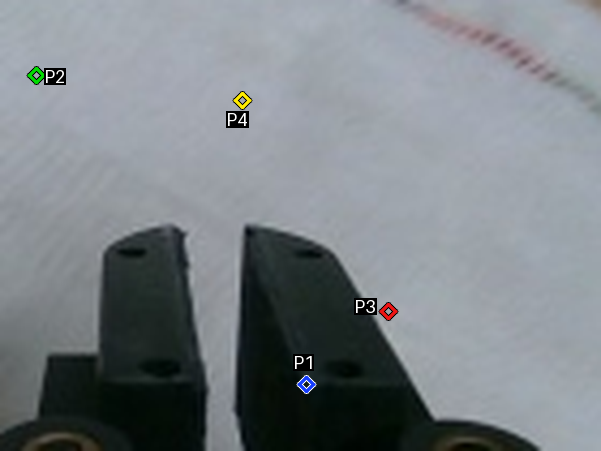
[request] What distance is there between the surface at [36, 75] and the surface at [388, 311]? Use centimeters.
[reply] 6.4
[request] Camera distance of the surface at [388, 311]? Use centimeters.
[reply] 14.2
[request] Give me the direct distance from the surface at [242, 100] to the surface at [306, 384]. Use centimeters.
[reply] 8.4
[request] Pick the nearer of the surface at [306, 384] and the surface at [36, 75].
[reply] surface at [306, 384]
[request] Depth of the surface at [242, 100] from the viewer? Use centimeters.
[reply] 15.2
